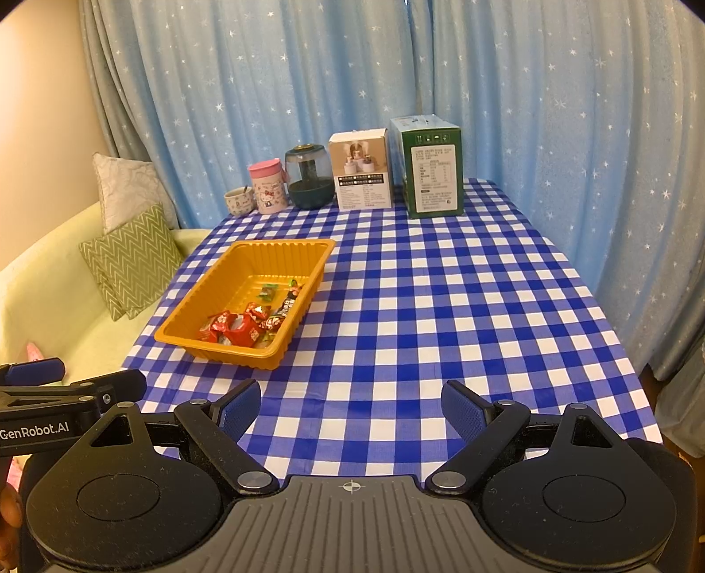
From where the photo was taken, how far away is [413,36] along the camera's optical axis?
749mm

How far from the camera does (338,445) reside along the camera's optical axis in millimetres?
335

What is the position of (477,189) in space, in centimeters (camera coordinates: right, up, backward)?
(34.8, 27.6, -85.9)

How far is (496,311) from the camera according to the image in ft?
1.537

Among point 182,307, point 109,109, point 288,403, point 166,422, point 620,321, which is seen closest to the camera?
point 166,422

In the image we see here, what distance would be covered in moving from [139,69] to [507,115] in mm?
1551

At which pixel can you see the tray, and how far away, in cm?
[183,317], 48.1 cm

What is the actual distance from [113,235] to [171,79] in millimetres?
718

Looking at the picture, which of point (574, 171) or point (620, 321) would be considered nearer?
point (574, 171)

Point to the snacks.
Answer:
(246, 321)

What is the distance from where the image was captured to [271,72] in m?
0.938

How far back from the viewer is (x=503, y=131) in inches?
33.58

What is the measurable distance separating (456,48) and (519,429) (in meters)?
0.972

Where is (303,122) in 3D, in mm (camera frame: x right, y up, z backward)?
(-166, 563, -1034)

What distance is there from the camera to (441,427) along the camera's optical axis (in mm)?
333

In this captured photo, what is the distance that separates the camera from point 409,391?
0.382 meters

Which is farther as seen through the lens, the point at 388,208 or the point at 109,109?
the point at 109,109

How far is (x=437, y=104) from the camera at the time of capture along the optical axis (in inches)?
34.11

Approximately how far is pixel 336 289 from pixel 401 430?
28.9 centimetres
